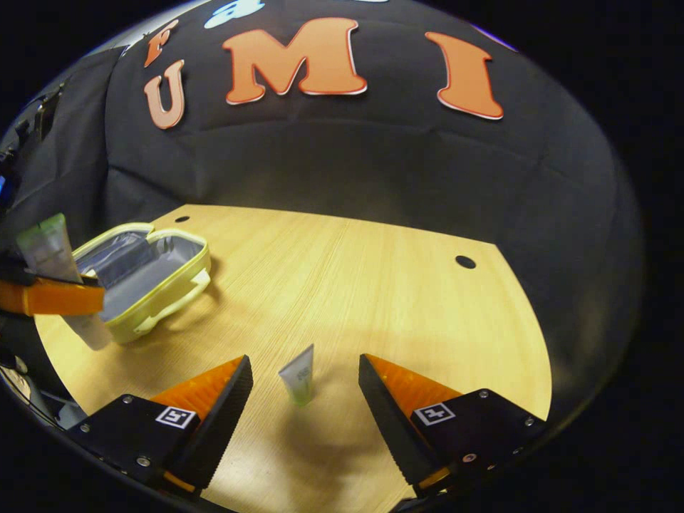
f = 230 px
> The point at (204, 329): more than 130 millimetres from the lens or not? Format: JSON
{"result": true}
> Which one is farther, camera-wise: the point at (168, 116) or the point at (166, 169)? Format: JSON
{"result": "point at (166, 169)"}
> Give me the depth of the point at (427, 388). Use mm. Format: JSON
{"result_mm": 98}
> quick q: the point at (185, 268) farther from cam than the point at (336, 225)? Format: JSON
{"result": false}
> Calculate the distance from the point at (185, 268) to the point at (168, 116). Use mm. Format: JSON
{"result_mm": 648}
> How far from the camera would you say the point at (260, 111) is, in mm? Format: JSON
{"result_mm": 443}
